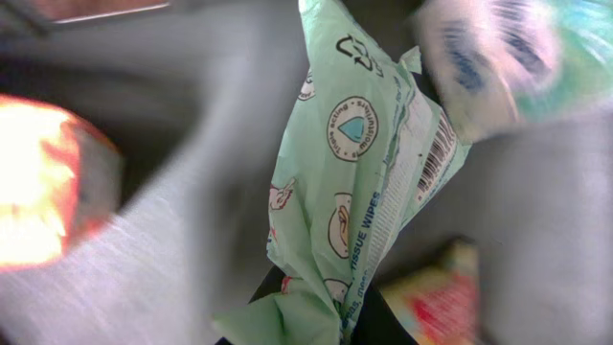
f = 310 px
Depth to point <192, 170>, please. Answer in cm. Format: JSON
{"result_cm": 10.8}
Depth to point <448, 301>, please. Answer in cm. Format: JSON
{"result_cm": 12.2}
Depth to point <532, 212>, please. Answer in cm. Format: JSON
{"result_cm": 16.4}
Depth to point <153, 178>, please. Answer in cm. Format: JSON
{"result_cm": 10.6}
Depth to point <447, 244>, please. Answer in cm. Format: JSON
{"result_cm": 14.8}
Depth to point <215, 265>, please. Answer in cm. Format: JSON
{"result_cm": 11.4}
